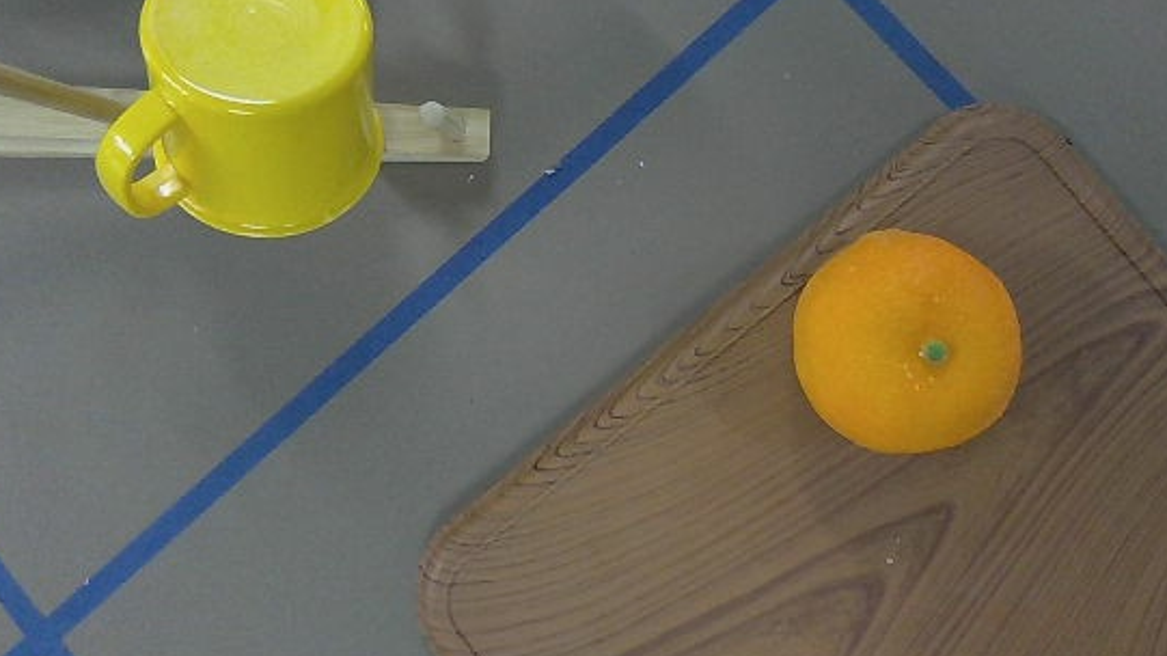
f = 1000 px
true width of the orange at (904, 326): 7 centimetres
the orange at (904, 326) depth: 31 centimetres
